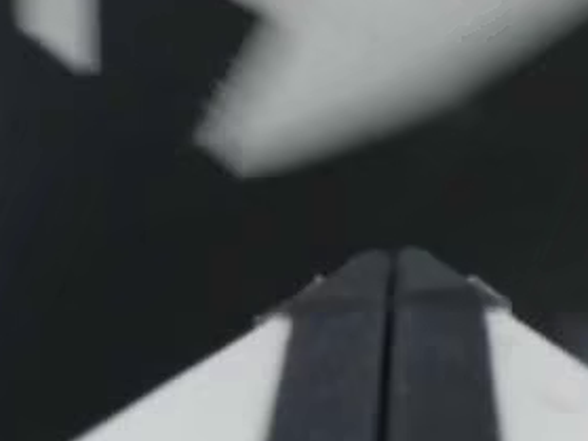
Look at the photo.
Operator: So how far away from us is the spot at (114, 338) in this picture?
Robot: 0.381 meters
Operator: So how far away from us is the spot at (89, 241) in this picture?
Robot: 0.381 meters
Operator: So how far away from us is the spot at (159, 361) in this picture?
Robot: 0.382 meters
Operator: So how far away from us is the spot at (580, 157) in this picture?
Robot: 0.418 meters
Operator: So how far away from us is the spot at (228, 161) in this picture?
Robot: 0.392 meters
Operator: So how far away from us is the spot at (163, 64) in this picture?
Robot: 0.389 meters
